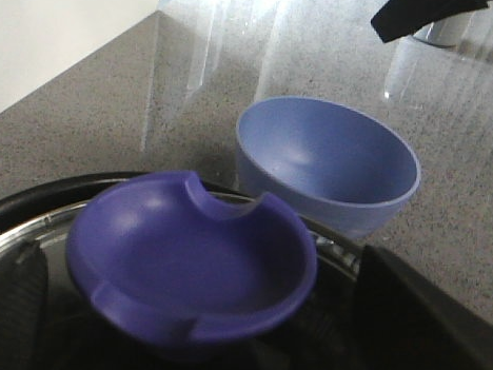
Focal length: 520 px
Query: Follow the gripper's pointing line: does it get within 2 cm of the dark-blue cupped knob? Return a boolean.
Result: true
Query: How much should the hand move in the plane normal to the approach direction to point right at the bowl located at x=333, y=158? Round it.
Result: right by 12 cm; down by 12 cm
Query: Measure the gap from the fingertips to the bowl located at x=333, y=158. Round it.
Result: 39 cm
